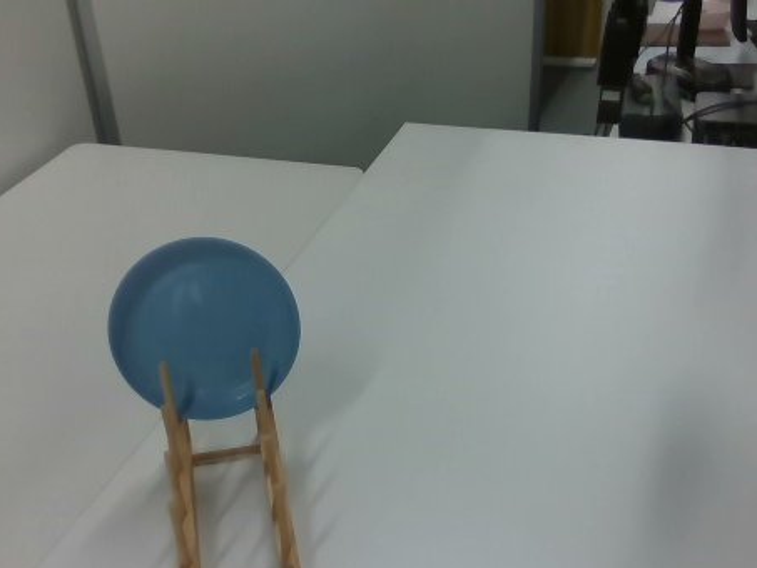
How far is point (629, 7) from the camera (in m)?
0.927
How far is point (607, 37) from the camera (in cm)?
91.9
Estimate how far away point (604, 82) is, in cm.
94.1
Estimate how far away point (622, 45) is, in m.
0.920
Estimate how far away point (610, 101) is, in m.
0.967
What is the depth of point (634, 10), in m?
0.929
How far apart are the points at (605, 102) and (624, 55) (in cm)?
5.5
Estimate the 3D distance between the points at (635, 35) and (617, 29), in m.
0.046
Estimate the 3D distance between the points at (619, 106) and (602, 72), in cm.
5.0
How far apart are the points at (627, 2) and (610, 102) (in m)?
0.090
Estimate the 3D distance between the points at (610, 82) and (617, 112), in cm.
4.7
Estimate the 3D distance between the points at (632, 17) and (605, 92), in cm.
6.9
